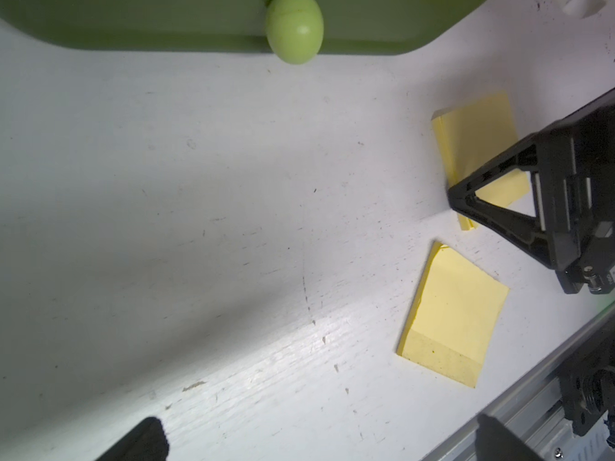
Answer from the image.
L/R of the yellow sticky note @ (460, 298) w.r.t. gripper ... right
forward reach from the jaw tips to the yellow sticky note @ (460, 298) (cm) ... 12.1
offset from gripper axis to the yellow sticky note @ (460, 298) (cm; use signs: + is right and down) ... 9.5, 3.4
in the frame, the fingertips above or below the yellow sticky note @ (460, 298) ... below
